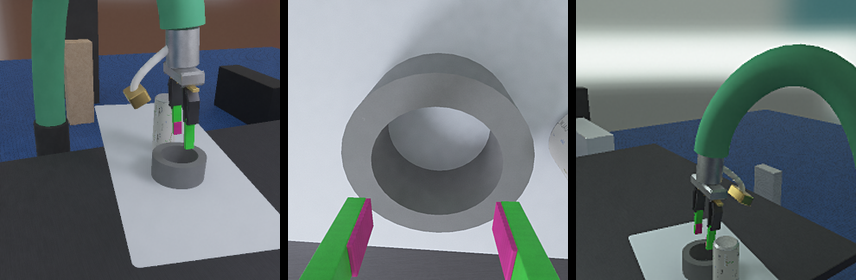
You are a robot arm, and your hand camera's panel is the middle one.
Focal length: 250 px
Prompt: Does the surface at (375, 279) fall at a range of less than 5.6 inches from the camera? Return a boolean.
Response: False

Prompt: Does the surface at (530, 76) fall at a range of less than 10 inches from the camera? Return a boolean.
Response: True

Prompt: Does the surface at (328, 83) fall at a range of less than 3 inches from the camera? Return a boolean.
Response: False

